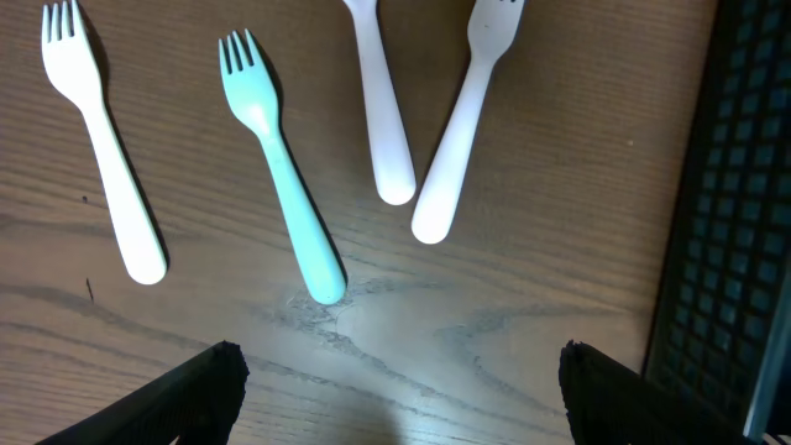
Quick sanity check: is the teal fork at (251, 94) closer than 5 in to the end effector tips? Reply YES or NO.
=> NO
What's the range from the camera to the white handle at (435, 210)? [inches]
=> around 9.0 in
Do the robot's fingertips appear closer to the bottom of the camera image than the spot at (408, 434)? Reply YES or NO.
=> NO
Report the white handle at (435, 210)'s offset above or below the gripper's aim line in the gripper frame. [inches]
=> 0.8 in down
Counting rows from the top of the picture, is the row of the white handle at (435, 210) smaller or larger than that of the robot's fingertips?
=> smaller
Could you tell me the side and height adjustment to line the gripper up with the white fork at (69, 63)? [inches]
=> 6.9 in left and 2.2 in up
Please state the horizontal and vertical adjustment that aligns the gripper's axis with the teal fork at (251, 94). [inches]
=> 3.1 in left and 1.6 in up
